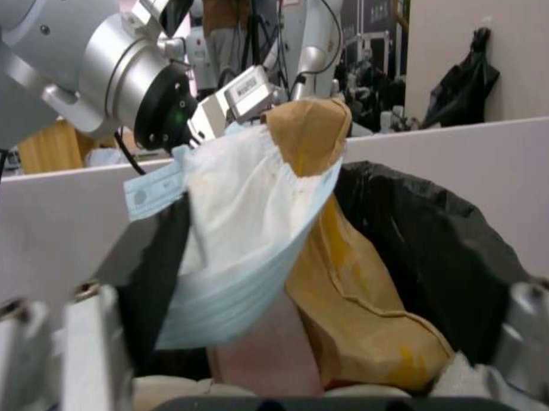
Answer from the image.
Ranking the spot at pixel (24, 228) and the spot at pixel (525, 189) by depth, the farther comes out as the spot at pixel (525, 189).
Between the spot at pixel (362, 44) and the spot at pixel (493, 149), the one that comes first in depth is the spot at pixel (493, 149).
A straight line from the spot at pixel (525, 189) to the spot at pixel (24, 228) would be 104.2 cm long.
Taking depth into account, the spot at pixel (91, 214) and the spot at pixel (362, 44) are 213.2 cm apart.
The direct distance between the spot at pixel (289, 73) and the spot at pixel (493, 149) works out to 70.3 cm.
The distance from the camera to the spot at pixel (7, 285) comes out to 55.1 cm.
